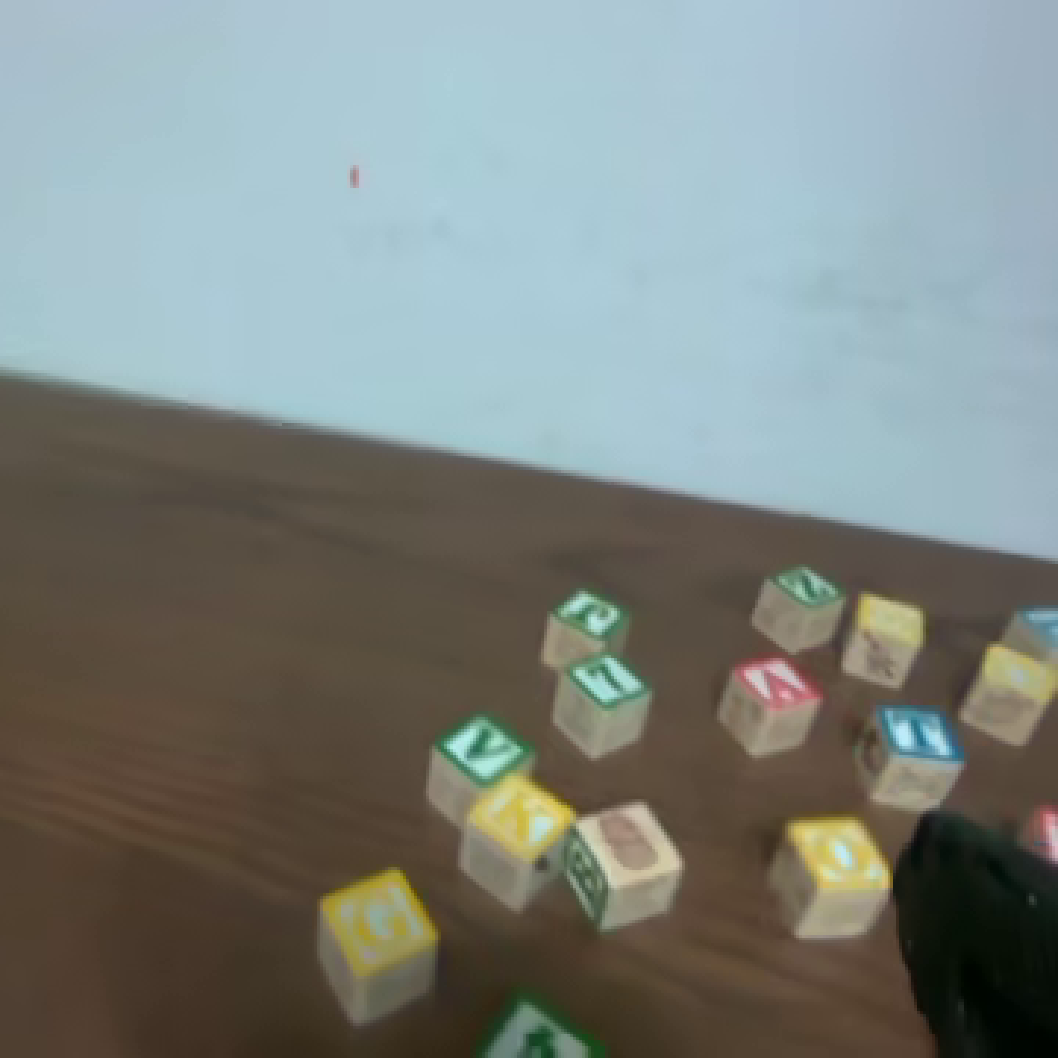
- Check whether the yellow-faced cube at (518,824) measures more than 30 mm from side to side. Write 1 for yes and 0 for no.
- 1
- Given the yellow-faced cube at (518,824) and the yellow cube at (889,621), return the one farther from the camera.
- I'd go with the yellow cube.
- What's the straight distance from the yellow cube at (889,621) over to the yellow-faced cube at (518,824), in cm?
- I'd say 23.9 cm.
